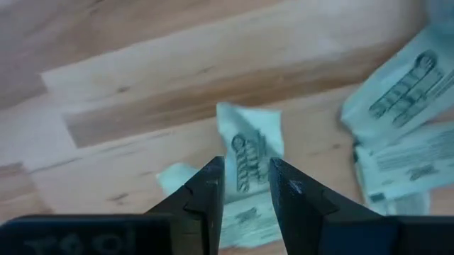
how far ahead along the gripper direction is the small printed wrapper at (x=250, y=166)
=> 0.010 m
